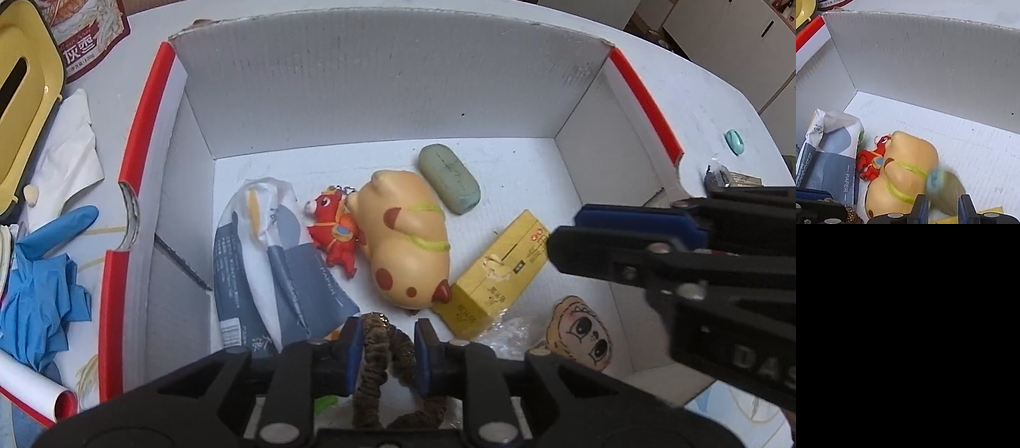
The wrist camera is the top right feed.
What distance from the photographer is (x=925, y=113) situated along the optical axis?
0.282 metres

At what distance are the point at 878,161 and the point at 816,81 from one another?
9.9cm

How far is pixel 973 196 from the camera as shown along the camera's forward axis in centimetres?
21.8

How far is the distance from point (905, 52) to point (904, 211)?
0.130 m

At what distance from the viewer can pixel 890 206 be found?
18.8 centimetres

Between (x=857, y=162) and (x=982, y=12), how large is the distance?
268mm

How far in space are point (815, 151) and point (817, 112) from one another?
0.030 m

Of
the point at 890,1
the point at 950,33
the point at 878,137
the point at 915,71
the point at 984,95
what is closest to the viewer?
the point at 950,33

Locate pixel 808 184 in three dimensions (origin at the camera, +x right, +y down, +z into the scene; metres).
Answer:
(-0.079, 0.055, 0.209)

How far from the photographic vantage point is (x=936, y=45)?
0.216 m

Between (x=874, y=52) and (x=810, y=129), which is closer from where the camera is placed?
(x=810, y=129)

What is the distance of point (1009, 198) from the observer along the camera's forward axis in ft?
0.684

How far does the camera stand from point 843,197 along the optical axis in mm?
218

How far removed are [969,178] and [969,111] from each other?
62 mm

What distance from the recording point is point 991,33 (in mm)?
181

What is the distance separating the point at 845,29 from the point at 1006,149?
0.594ft

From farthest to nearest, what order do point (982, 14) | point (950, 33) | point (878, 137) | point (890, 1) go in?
point (890, 1)
point (982, 14)
point (878, 137)
point (950, 33)

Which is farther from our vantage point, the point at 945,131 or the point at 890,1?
the point at 890,1

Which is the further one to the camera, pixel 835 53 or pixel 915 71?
pixel 835 53

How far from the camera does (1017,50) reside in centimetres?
17.8

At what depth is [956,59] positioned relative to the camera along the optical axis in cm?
21.5

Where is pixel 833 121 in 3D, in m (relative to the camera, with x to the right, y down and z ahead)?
(-0.060, 0.007, 0.224)

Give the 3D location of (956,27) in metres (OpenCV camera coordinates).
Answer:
(0.033, -0.060, 0.193)
